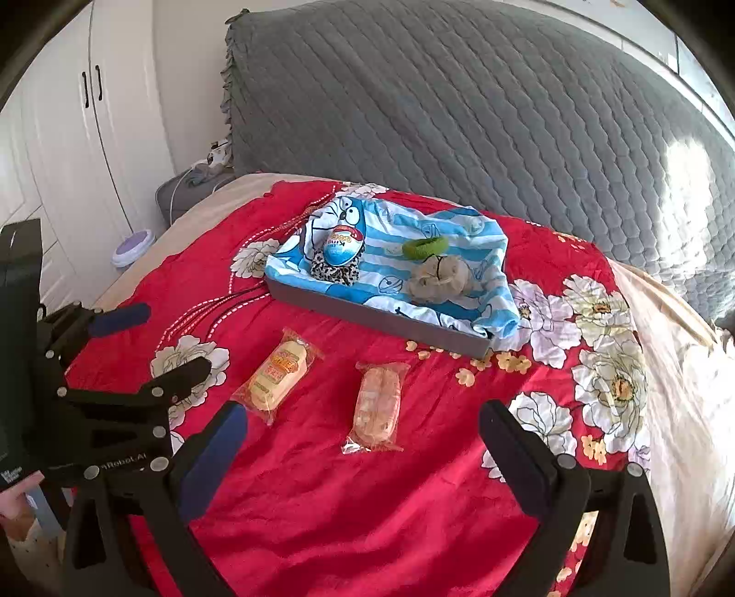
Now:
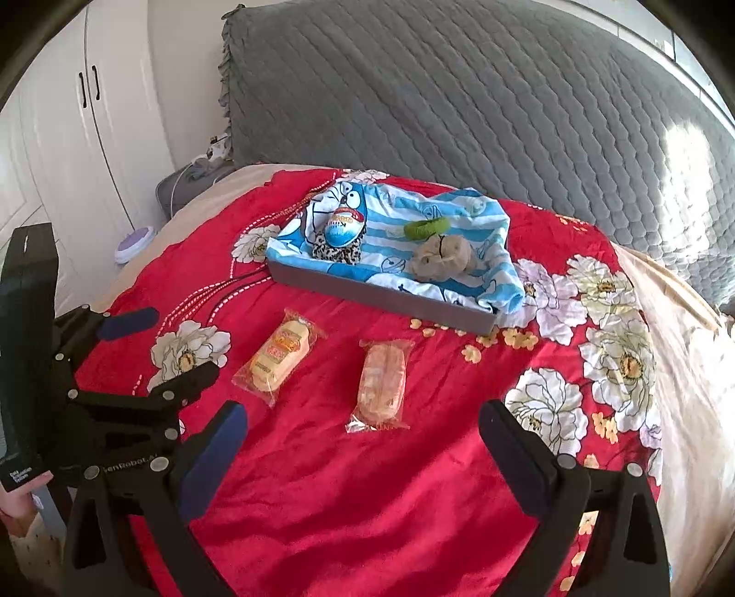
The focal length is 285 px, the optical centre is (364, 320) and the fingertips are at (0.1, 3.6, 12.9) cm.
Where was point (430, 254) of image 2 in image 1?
[427, 276]
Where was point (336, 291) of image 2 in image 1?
[334, 311]
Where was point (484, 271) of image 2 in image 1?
[480, 293]
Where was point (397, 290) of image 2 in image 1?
[394, 313]
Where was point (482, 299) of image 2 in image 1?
[477, 324]
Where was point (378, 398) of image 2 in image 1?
[373, 422]
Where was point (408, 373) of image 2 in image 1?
[403, 396]
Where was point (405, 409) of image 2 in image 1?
[400, 431]
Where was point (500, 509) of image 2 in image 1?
[488, 528]
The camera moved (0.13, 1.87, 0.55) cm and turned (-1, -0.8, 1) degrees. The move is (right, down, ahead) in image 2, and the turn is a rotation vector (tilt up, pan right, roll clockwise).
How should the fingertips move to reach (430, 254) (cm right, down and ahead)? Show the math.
Same point in image 1: (427, 276)
Lens distortion: small
Corrected for the turn = (427, 276) rotated by (1, 0.8, -1) degrees = (431, 270)
Parallax in y = 270 − 254 = 16 px
Pixels from centre = 270 − 320 = -50 px
Depth = (focal length × move down − pixels from centre × move ahead) / parallax = (285 × 1.87 − (-50) × 0.55) / 16 = (532.95 − (-27.5)) / 16 = 560.45 / 16 = 35.0 cm
Right of the camera ≈ 8.4 cm
Down from the camera ≈ -8.4 cm
From the fingertips = (right, down, depth) − fingertips = (8.4, -8.4, 35.0) − (0.1, 3.6, 12.9) = (8.3, -12.0, 22.1) cm
Between the fingers? no
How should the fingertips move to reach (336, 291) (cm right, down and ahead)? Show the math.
Same point in image 1: (334, 311)
Lens distortion: small
Corrected for the turn = (334, 311) rotated by (1, 0.8, -1) degrees = (338, 307)
Parallax in y = 307 − 291 = 16 px
Pixels from centre = 307 − 320 = -13 px
Depth = (focal length × move down − pixels from centre × move ahead) / parallax = (285 × 1.87 − (-13) × 0.55) / 16 = (532.95 − (-7.15)) / 16 = 540.1 / 16 = 33.8 cm
Right of the camera = (x − centre x) × depth / focal length = (336 − 364) × 33.8 / 285 = -3.3 cm
Down from the camera = (y − centre y) × depth / focal length = (291 − 320) × 33.8 / 285 = -3.4 cm
From the fingertips = (right, down, depth) − fingertips = (-3.3, -3.4, 33.8) − (0.1, 3.6, 12.9) = (-3.4, -7.0, 20.9) cm
Between the fingers? no
